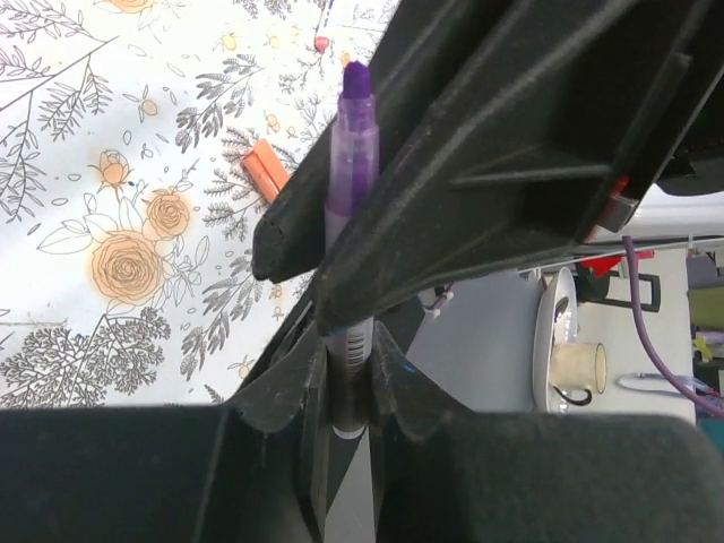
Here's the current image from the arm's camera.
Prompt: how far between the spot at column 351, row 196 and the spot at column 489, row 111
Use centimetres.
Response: ~3 centimetres

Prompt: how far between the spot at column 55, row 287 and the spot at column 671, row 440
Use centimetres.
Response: ~25 centimetres

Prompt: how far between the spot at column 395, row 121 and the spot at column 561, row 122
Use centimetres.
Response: ~4 centimetres

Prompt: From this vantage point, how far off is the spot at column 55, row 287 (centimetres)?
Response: ~22 centimetres

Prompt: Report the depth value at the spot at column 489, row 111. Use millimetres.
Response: ~77 millimetres

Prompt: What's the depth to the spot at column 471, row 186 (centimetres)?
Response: ~8 centimetres

